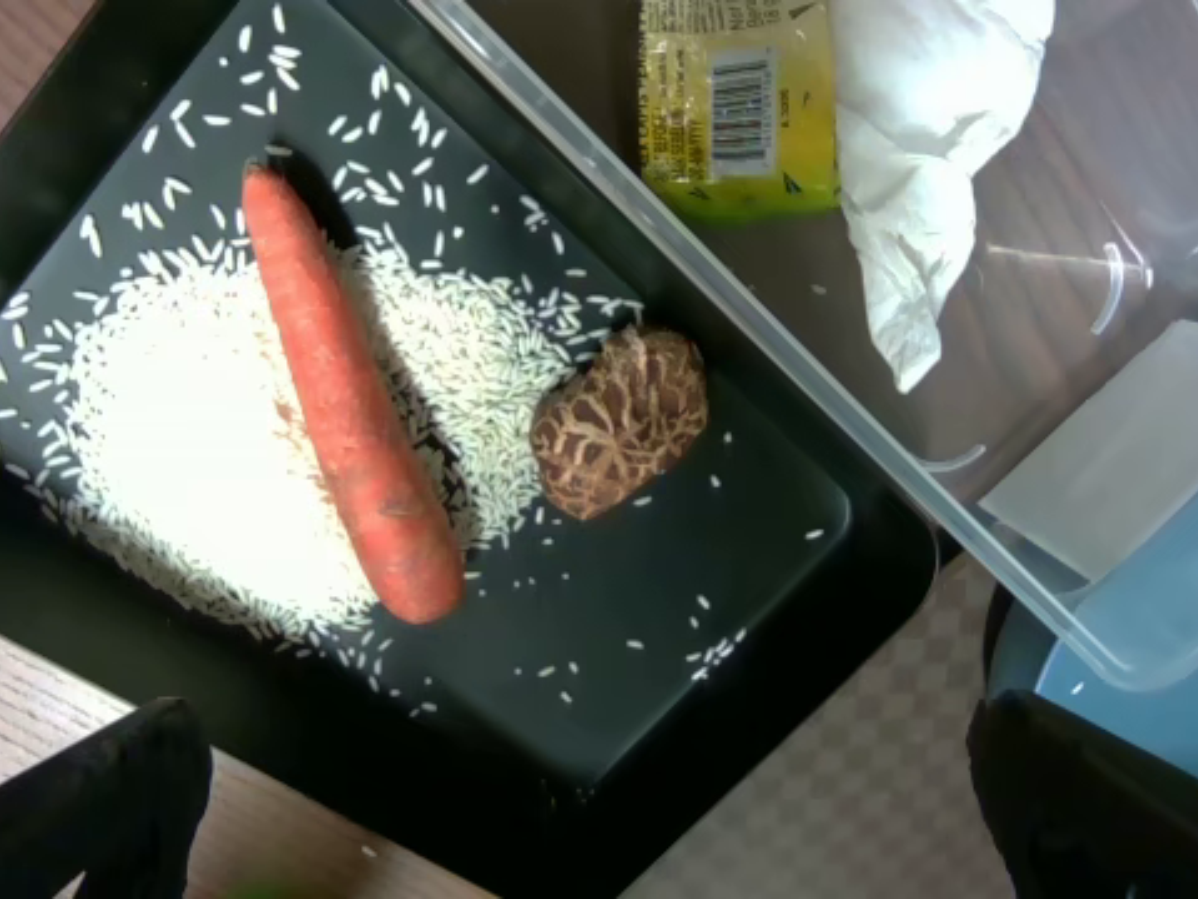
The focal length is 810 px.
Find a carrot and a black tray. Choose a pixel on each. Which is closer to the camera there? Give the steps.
Carrot: pixel (395, 520), depth ≈ 22.9 cm
Black tray: pixel (540, 790), depth ≈ 30.8 cm
Compare the depths: 22.9 < 30.8
Answer: carrot
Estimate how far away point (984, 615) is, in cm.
31.4
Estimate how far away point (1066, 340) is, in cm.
28.4
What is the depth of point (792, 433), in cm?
27.4
